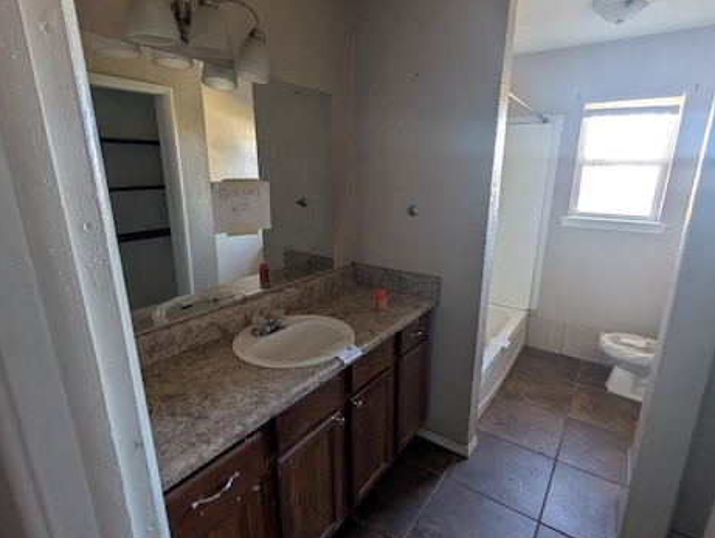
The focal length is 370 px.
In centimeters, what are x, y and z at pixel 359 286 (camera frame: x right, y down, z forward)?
(2, 10, 213)

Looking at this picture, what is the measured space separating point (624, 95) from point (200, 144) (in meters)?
2.72

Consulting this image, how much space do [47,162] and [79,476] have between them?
1.08 feet

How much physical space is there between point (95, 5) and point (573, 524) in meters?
2.58

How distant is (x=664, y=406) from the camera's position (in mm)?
1308

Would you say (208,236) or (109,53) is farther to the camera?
(208,236)

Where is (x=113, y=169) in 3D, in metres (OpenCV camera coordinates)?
(-0.78, -0.32, 1.22)

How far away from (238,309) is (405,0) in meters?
1.59

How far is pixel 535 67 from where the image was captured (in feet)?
9.10

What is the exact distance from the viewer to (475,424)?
80.8 inches

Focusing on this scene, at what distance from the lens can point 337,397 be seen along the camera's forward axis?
4.53 feet

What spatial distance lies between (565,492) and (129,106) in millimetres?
2448

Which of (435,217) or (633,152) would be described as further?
(633,152)

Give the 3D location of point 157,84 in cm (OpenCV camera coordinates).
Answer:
(-68, -63, 130)

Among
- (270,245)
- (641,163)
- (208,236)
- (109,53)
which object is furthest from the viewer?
(641,163)

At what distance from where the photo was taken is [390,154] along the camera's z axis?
1.90m

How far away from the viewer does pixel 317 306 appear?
6.06ft

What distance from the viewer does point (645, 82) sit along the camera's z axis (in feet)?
7.90

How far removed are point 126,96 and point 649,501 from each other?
237cm

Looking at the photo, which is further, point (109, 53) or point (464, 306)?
point (464, 306)

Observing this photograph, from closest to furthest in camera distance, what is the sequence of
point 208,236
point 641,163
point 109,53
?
point 109,53
point 208,236
point 641,163

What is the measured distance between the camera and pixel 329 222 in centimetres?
199

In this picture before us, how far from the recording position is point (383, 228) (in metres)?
2.02
